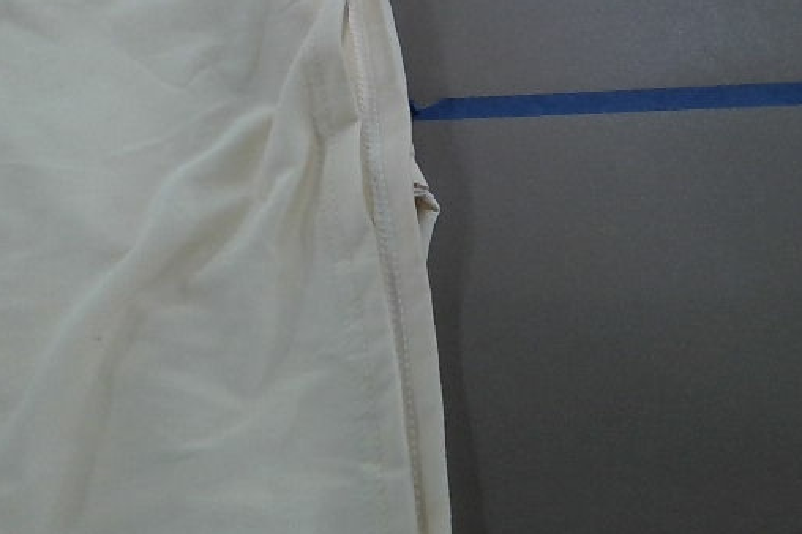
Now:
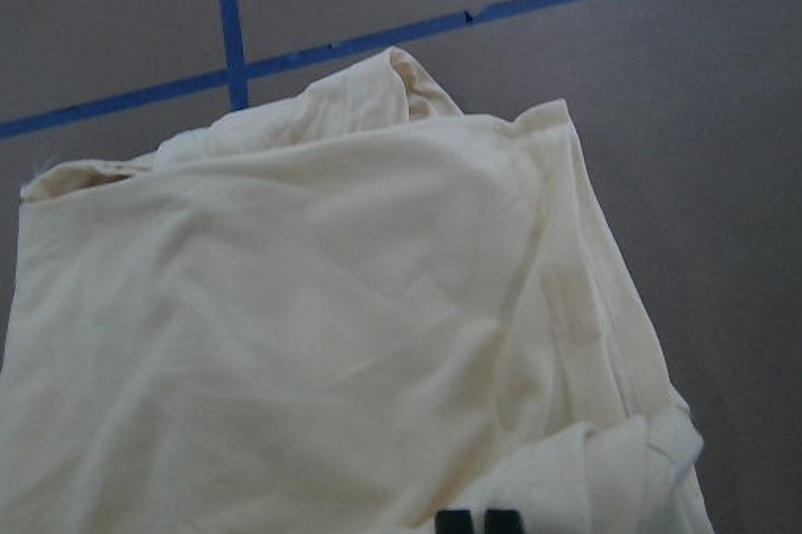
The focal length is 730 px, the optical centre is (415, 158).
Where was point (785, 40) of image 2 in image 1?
[789, 227]
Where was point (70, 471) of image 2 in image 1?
out of view
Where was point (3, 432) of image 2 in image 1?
out of view
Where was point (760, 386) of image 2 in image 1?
out of view
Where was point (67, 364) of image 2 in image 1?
out of view
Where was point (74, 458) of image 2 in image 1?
out of view
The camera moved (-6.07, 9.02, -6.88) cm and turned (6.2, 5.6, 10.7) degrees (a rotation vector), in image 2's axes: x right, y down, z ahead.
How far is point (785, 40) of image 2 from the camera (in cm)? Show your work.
In image 1: (789, 227)
Lens distortion: small
Corrected for the turn = (789, 227) rotated by (-6.2, -5.6, -10.7) degrees = (720, 240)
Parallax in y = 240 - 40 = 200 px
Pixels from centre = 240 - 158 = 82 px
Depth = (focal length * move down - pixels from centre * move ahead) / parallax = (730 * 9.02 - 82 * (-6.88)) / 200 = (6584.6 - (-564.16)) / 200 = 7148.76 / 200 = 35.7 cm
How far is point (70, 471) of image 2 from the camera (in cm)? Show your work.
In image 1: out of view, so can't triangulate
Estimated depth ~ 31.6 cm
